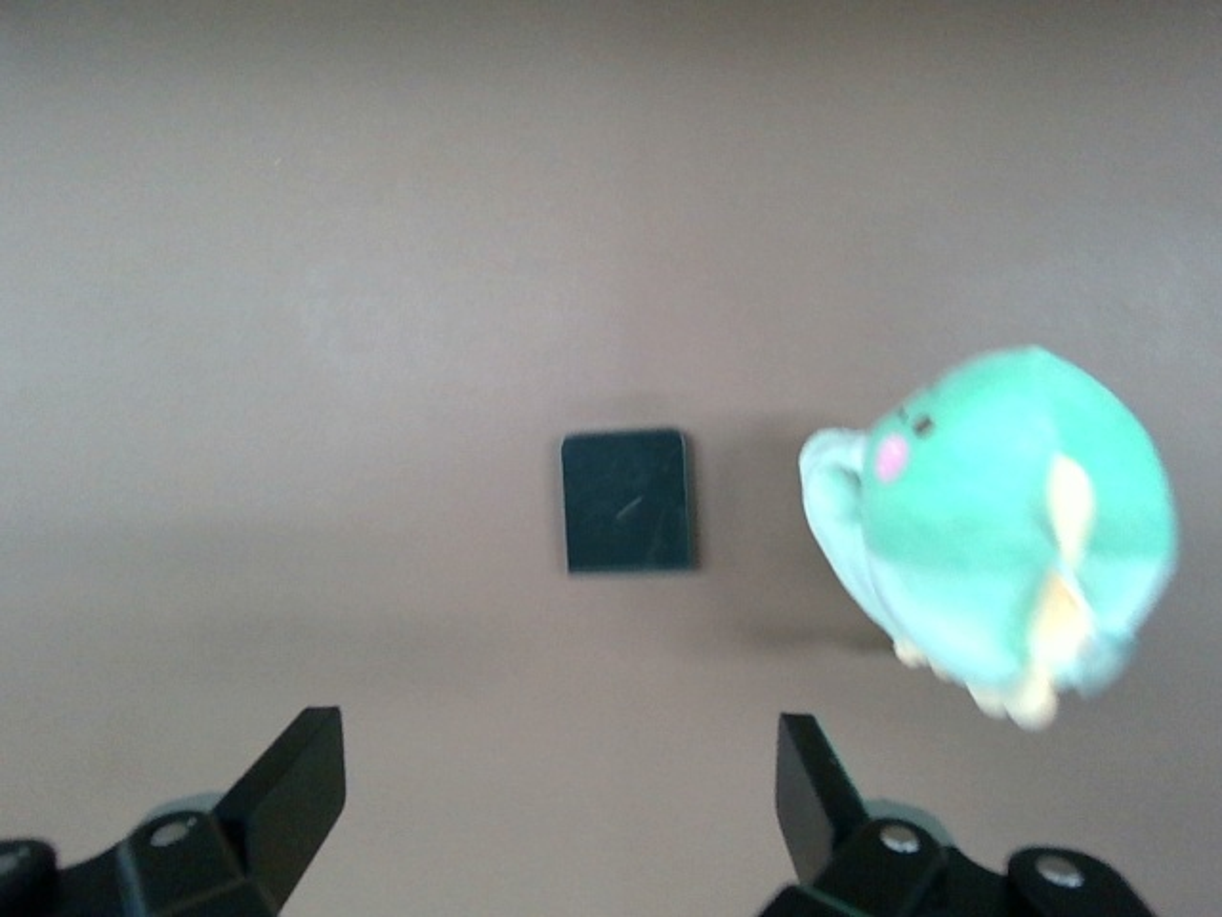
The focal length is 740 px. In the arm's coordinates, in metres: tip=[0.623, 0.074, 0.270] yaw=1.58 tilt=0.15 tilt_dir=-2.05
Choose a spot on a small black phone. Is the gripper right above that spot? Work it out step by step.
Small black phone: pixel (627, 503)
Spot straight below the gripper: (656, 543)
Error right in the picture ≈ -0.017 m
Error up in the picture ≈ 0.023 m
Picture right, in the arm's axes = (cos(yaw), sin(yaw)) = (cos(1.58), sin(1.58)) = (-0.009, 1.000)
Picture up, in the arm's axes = (-sin(yaw), cos(yaw)) = (-1.000, -0.009)
Move = error right * picture right + error up * picture up = -0.017 * (-0.009, 1.000) + 0.023 * (-1.000, -0.009) = (-0.023, -0.017) m
Goal = tip + move = (0.623, 0.074) + (-0.023, -0.017) = (0.600, 0.057) m
Length of the move = sqrt((-0.023)^2 + (-0.017)^2) = 0.029 m
Lined up (within 0.02 m)? 0.029 >= 0.02, so no
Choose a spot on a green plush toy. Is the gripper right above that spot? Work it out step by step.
Green plush toy: pixel (1003, 526)
Spot straight below the gripper: (656, 543)
Error right in the picture ≈ 0.128 m
Error up in the picture ≈ 0.034 m
Picture right, in the arm's axes = (cos(yaw), sin(yaw)) = (cos(1.58), sin(1.58)) = (-0.009, 1.000)
Picture up, in the arm's axes = (-sin(yaw), cos(yaw)) = (-1.000, -0.009)
Move = error right * picture right + error up * picture up = 0.128 * (-0.009, 1.000) + 0.034 * (-1.000, -0.009) = (-0.035, 0.128) m
Goal = tip + move = (0.623, 0.074) + (-0.035, 0.128) = (0.588, 0.202) m
Length of the move = sqrt((-0.035)^2 + 0.128^2) = 0.133 m
Lined up (within 0.02 m)? 0.133 >= 0.02, so no
